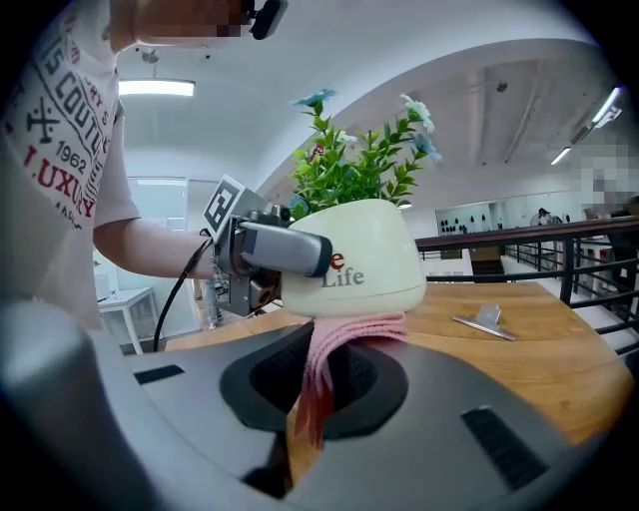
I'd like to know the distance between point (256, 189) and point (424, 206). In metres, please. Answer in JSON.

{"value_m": 5.51}

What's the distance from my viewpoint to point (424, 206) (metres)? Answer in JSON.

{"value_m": 4.78}

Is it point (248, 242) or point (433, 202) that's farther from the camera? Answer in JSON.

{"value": "point (433, 202)"}

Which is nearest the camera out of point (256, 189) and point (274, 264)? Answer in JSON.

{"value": "point (274, 264)"}

